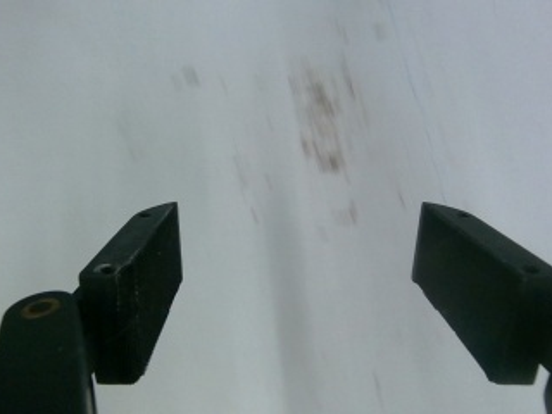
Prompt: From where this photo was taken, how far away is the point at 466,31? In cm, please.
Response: The depth is 24 cm.

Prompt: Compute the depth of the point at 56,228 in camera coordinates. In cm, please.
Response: 21 cm or so.

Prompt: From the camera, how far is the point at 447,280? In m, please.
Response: 0.09 m from the camera.

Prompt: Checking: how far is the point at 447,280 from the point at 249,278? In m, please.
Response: My estimate is 0.14 m.

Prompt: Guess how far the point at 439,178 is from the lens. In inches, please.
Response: Depth: 9 in.

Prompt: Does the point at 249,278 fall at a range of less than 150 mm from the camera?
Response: No

